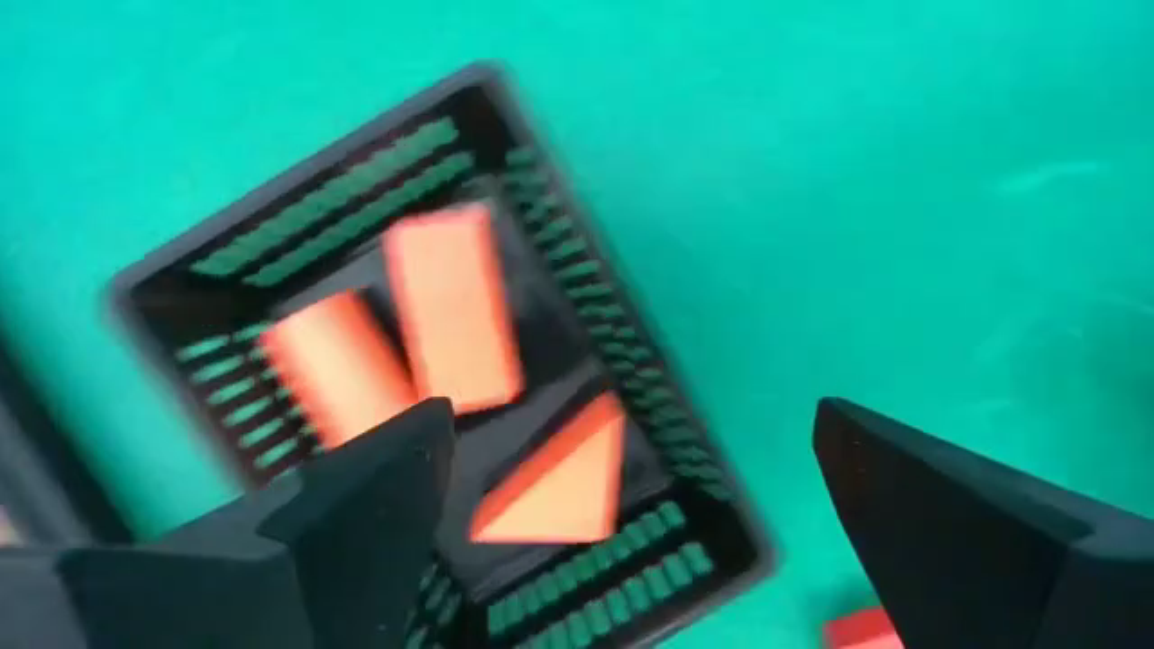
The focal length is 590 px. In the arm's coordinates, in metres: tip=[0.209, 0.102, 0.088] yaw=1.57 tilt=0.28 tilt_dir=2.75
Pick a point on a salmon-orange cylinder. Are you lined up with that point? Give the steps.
Salmon-orange cylinder: pixel (334, 359)
Spot straight below the gripper: (582, 362)
Offset right in the image ≈ -0.075 m
Offset up in the image ≈ 0.005 m
Image right, in the arm's axes = (cos(yaw), sin(yaw)) = (cos(1.57), sin(1.57)) = (0.001, 1.000)
Image up, in the arm's axes = (-sin(yaw), cos(yaw)) = (-1.000, 0.001)
Move = offset right × image right + offset up × image up = -0.075 × (0.001, 1.000) + 0.005 × (-1.000, 0.001) = (-0.005, -0.075) m
New position = tip + move = (0.209, 0.102) + (-0.005, -0.075) = (0.204, 0.027) m
Distance to move = √((-0.005)² + (-0.075)²) = 0.075 m
Lined up (within 0.02 m)? 0.075 ≥ 0.02, so no
